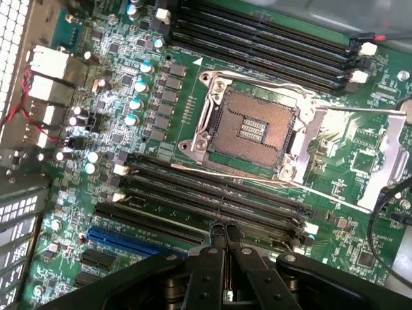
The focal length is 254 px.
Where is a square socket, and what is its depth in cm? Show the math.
Pixel: (251, 129)
Edge pixels: (216, 118), (288, 141)
Size in pixels = √((288 - 216)² + (141 - 118)²) = 76 px
True size ≈ 5.8 cm
Distance = focal length · true size / size in pixels = 254 · 5.8 / 76 = 19.4 cm
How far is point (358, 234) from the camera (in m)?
0.20
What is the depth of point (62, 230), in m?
0.21
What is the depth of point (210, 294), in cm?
7.5
